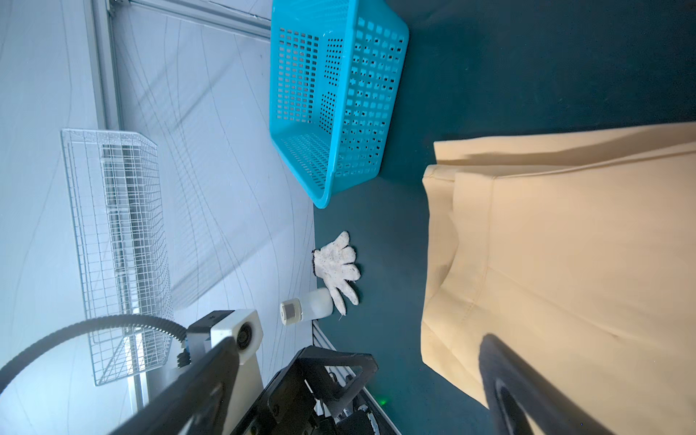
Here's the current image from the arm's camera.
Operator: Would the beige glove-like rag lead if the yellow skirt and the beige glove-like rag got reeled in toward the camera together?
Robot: no
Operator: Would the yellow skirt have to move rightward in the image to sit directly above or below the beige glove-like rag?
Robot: no
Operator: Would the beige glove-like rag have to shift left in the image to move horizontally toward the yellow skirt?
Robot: no
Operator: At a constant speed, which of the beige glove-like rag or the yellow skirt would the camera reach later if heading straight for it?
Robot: the beige glove-like rag
